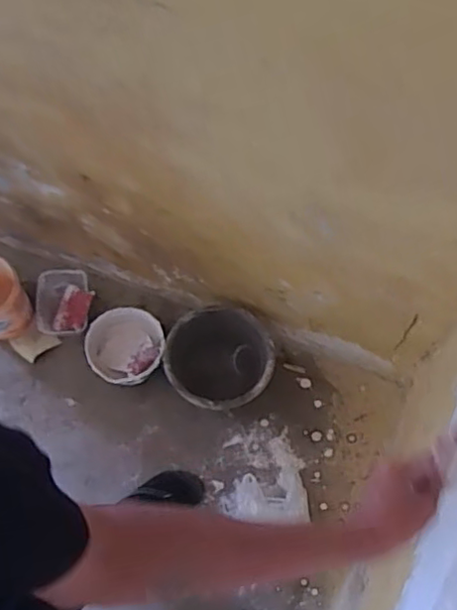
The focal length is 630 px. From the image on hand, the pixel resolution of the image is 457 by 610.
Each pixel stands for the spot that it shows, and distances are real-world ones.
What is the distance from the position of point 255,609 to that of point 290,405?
0.50 m

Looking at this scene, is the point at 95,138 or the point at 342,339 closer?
the point at 95,138

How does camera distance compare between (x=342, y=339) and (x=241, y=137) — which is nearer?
(x=241, y=137)

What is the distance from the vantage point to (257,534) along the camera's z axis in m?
0.51

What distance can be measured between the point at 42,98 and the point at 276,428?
86.0 centimetres

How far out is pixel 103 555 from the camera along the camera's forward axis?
45.6 centimetres

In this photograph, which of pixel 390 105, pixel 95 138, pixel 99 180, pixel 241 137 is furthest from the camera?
pixel 99 180

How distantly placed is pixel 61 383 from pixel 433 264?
37.21 inches

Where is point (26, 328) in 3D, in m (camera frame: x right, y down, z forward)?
(-0.508, 0.073, 1.631)

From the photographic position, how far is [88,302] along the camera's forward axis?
166.1cm

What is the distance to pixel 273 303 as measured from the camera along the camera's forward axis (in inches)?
57.41

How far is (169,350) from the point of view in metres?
1.48

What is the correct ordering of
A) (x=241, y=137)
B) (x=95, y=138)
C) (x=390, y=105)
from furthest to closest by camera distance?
(x=95, y=138), (x=241, y=137), (x=390, y=105)

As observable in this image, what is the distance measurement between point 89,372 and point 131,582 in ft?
3.76

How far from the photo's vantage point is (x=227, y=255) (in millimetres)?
1351

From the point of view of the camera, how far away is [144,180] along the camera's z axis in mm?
1213

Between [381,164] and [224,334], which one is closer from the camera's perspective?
[381,164]

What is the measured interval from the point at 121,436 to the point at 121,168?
641 mm

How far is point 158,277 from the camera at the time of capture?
1554mm

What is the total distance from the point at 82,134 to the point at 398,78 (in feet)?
1.79

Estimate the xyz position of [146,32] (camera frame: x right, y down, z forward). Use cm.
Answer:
(-10.4, -34.0, 90.6)

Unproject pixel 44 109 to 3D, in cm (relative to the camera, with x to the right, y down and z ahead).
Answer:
(-30.1, -30.6, 113.2)

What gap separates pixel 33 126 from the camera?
119.6 centimetres
